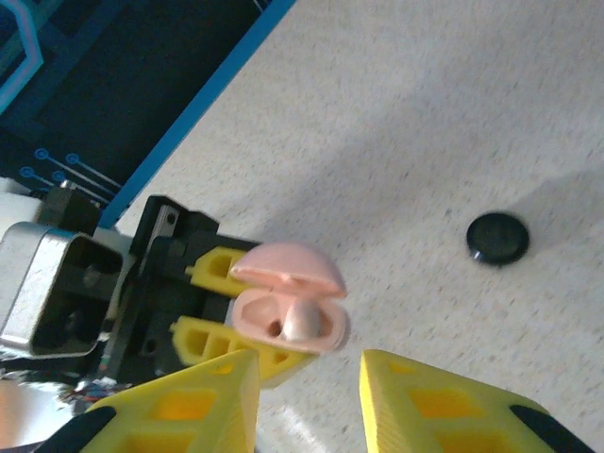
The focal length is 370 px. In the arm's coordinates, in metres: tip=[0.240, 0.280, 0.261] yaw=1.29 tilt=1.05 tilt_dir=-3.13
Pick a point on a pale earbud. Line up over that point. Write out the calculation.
Pale earbud: pixel (303, 316)
Where the gripper would land: (452, 415)
Offset right in the image ~ -0.017 m
Offset up in the image ~ 0.023 m
Image right, in the arm's axes = (cos(yaw), sin(yaw)) = (cos(1.29), sin(1.29)) = (0.277, 0.961)
Image up, in the arm's axes = (-sin(yaw), cos(yaw)) = (-0.961, 0.277)
Move = offset right * image right + offset up * image up = -0.017 * (0.277, 0.961) + 0.023 * (-0.961, 0.277) = (-0.027, -0.010) m
Goal = tip + move = (0.240, 0.280) + (-0.027, -0.010) = (0.213, 0.270) m
Distance to move = sqrt((-0.027)**2 + (-0.010)**2) = 0.029 m
Lined up to begin with (within 0.02 m)? 0.029 >= 0.02, so no
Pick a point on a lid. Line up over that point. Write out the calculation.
Lid: pixel (296, 268)
Where the gripper would land: (452, 415)
Offset right in the image ~ -0.014 m
Offset up in the image ~ 0.039 m
Image right, in the arm's axes = (cos(yaw), sin(yaw)) = (cos(1.29), sin(1.29)) = (0.277, 0.961)
Image up, in the arm's axes = (-sin(yaw), cos(yaw)) = (-0.961, 0.277)
Move = offset right * image right + offset up * image up = -0.014 * (0.277, 0.961) + 0.039 * (-0.961, 0.277) = (-0.041, -0.003) m
Goal = tip + move = (0.240, 0.280) + (-0.041, -0.003) = (0.199, 0.277) m
Distance to move = sqrt((-0.041)**2 + (-0.003)**2) = 0.041 m
Lined up to begin with (within 0.02 m)? 0.041 >= 0.02, so no
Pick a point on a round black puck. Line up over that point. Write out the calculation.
Round black puck: pixel (497, 240)
Where the gripper would land: (452, 415)
Offset right in the image ~ 0.064 m
Offset up in the image ~ 0.128 m
Image right, in the arm's axes = (cos(yaw), sin(yaw)) = (cos(1.29), sin(1.29)) = (0.277, 0.961)
Image up, in the arm's axes = (-sin(yaw), cos(yaw)) = (-0.961, 0.277)
Move = offset right * image right + offset up * image up = 0.064 * (0.277, 0.961) + 0.128 * (-0.961, 0.277) = (-0.105, 0.097) m
Goal = tip + move = (0.240, 0.280) + (-0.105, 0.097) = (0.135, 0.377) m
Distance to move = sqrt((-0.105)**2 + 0.097**2) = 0.143 m
Lined up to begin with (within 0.02 m)? 0.143 >= 0.02, so no
